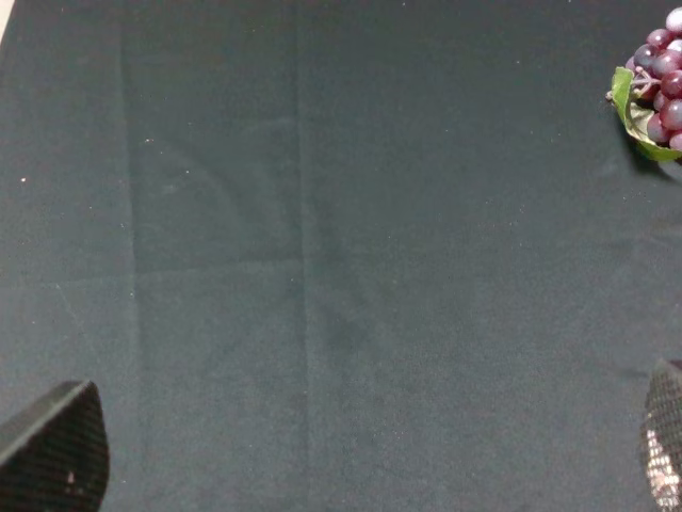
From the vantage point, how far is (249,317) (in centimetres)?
37.9

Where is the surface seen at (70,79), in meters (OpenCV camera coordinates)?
(-0.198, -0.127, 0.479)

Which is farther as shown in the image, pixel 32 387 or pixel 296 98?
pixel 296 98

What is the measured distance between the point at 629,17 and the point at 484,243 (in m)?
0.24

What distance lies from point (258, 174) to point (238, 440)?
0.17m

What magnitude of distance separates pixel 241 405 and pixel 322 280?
0.09 meters

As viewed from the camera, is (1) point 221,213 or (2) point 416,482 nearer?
(2) point 416,482

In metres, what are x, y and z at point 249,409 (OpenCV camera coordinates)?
(-0.049, 0.084, 0.351)

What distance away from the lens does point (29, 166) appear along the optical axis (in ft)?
1.44

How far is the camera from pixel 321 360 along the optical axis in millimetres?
364

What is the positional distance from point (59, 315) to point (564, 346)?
0.955ft

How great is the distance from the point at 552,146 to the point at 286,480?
273mm

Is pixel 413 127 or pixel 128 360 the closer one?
pixel 128 360

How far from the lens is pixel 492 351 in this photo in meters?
0.36

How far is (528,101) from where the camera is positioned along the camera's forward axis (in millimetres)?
457

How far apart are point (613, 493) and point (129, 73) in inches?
16.35

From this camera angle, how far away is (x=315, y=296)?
1.261ft

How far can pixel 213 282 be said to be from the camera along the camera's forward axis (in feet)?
1.28

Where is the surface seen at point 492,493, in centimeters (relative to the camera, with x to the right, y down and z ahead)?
(7.6, 11.9, 32.6)

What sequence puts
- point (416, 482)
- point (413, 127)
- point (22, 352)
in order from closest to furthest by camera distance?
point (416, 482)
point (22, 352)
point (413, 127)

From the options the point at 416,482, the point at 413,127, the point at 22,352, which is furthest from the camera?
the point at 413,127

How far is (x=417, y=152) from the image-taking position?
0.44 meters

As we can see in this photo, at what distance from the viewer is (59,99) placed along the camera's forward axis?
470 millimetres
